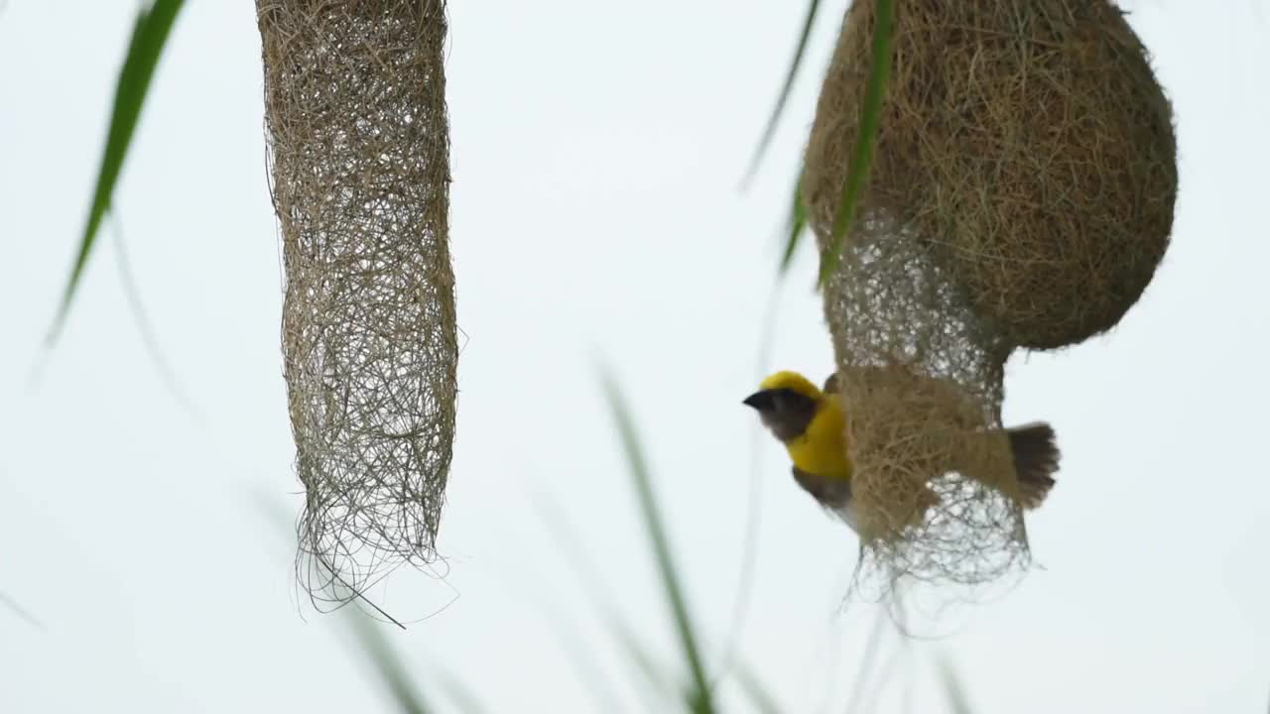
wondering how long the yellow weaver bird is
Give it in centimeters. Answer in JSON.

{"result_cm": 14.0}

